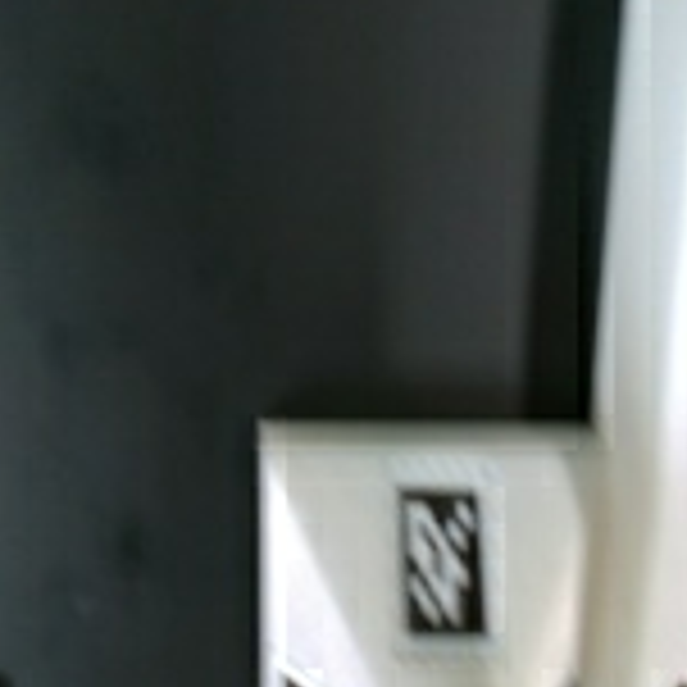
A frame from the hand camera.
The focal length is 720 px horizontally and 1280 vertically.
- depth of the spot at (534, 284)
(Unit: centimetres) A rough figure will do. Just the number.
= 18
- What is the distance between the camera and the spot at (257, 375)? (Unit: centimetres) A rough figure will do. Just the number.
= 18
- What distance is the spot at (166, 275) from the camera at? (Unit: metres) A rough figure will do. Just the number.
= 0.17
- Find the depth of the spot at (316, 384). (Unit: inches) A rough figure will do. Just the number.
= 7
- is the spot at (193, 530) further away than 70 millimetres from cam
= yep
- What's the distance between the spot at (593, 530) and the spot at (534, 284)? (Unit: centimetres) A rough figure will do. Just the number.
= 4
